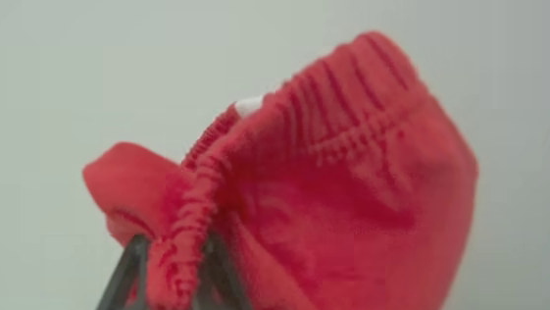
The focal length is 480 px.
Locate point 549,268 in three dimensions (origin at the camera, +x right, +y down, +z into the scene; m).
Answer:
(0.275, 0.118, 0.530)

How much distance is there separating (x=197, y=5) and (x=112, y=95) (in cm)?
10.1

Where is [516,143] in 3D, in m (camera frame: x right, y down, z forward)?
(0.218, -0.007, 0.496)

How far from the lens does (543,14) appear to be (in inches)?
19.14

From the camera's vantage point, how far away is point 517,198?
0.506 m

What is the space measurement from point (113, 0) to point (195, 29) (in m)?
0.071

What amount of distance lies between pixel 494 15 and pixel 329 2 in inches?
5.78

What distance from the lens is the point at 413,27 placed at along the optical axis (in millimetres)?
454

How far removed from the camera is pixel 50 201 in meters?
0.380

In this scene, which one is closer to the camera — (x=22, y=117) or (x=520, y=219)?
(x=22, y=117)

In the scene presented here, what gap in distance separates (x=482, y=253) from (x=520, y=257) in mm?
43

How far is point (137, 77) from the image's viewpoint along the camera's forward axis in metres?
0.394

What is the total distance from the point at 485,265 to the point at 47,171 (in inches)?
16.96

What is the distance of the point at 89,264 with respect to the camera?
396 mm

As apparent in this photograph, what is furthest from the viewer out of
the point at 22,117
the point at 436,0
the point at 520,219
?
the point at 520,219

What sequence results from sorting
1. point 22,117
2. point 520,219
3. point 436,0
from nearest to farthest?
point 22,117
point 436,0
point 520,219

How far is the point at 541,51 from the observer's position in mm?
490

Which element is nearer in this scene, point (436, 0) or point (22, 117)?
point (22, 117)

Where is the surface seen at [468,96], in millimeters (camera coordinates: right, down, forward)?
(167, -49, 475)

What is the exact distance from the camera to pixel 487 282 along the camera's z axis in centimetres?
51.2

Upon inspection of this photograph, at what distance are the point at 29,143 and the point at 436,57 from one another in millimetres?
358

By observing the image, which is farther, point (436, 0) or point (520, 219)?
point (520, 219)

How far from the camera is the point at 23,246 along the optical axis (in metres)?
0.377
